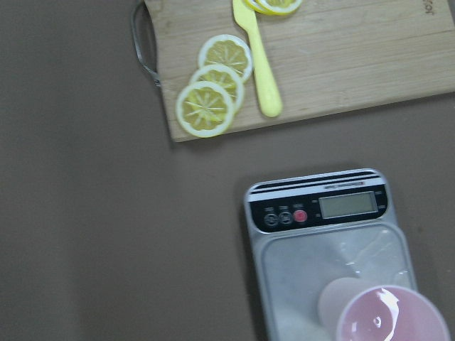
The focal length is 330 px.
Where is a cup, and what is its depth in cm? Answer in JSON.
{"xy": [395, 320], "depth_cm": 25.7}
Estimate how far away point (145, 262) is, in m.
0.332
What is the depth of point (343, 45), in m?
0.346
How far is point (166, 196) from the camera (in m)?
0.340
